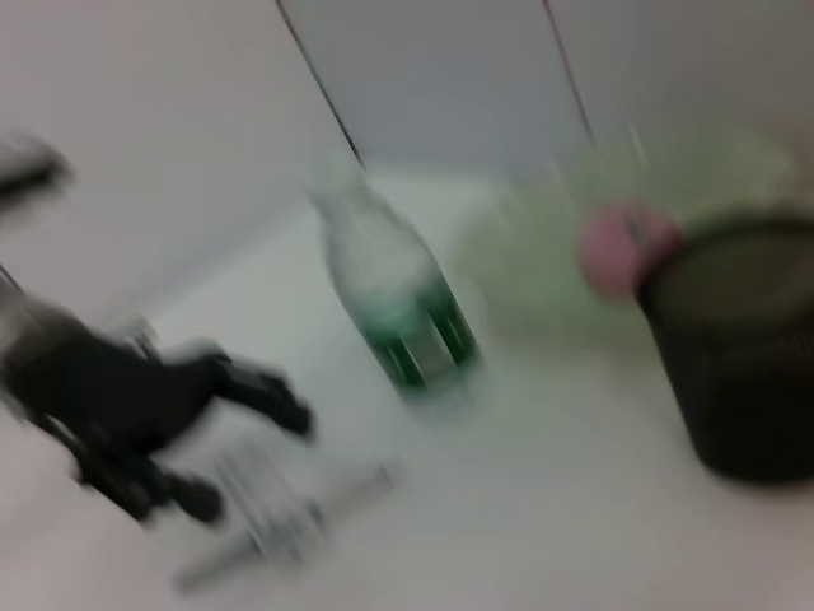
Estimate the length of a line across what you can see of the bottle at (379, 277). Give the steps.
Real span ≈ 5.7 cm
Opposite edges: (341, 300), (428, 250)
Span in the image = √((428 - 341)² + (300 - 250)²) = 100 px
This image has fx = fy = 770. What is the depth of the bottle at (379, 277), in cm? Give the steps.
Depth = focal length × real span / span in the image = 770 × 5.7 / 100 = 43.9 cm
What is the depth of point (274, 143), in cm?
90.0
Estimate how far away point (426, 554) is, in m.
0.411
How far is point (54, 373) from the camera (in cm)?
38.4
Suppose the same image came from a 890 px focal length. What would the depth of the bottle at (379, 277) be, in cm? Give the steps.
Depth = focal length × real span / span in the image = 890 × 5.7 / 100 = 50.7 cm
